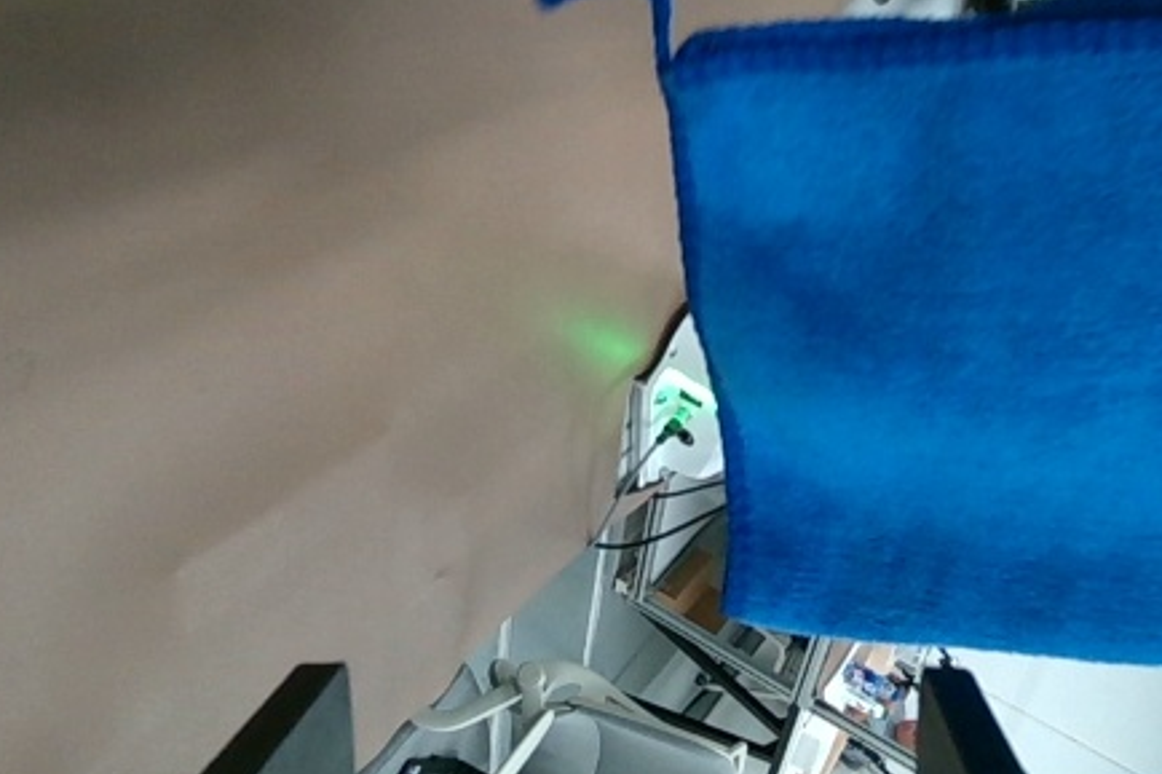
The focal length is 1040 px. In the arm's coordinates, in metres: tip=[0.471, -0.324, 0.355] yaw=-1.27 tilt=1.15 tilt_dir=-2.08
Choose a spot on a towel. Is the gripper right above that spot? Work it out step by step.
Towel: pixel (1040, 303)
Spot straight below the gripper: left of the picture
Error right in the picture ≈ 0.107 m
Error up in the picture ≈ 0.018 m
Picture right, in the arm's axes = (cos(yaw), sin(yaw)) = (cos(-1.27), sin(-1.27)) = (0.296, -0.955)
Picture up, in the arm's axes = (-sin(yaw), cos(yaw)) = (0.955, 0.296)
Move = error right × picture right + error up × picture up = 0.107 × (0.296, -0.955) + 0.018 × (0.955, 0.296) = (0.049, -0.097) m
Goal = tip + move = (0.471, -0.324) + (0.049, -0.097) = (0.520, -0.421) m
Distance to move = √(0.049² + (-0.097)²) = 0.109 m
Lined up (within 0.02 m)? 0.109 ≥ 0.02, so no
